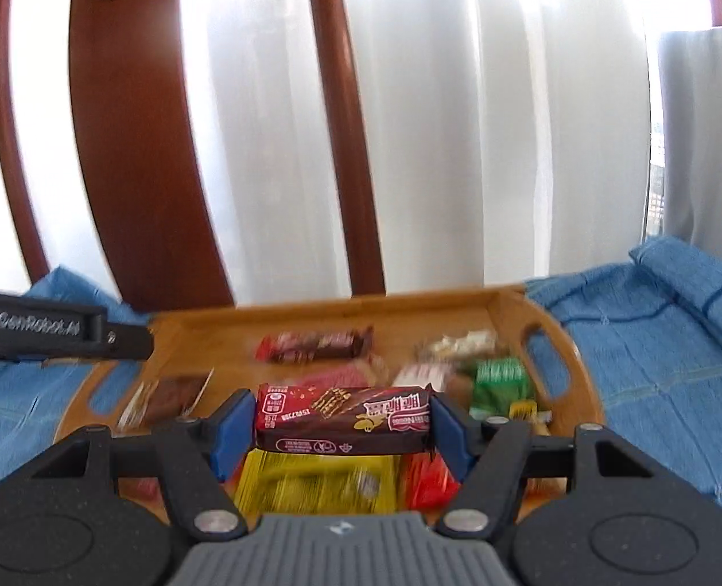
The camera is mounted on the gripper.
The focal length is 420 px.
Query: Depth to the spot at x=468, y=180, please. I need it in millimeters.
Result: The depth is 417 mm.
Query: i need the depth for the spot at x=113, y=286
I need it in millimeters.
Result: I'd say 442 mm.
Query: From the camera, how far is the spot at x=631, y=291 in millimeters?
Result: The camera is 388 mm from the spot at x=631, y=291.
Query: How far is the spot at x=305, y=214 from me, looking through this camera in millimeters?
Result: It's about 429 mm away.
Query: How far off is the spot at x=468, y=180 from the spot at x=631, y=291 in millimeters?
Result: Estimated: 211 mm.
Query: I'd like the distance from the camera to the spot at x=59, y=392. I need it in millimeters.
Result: About 333 mm.
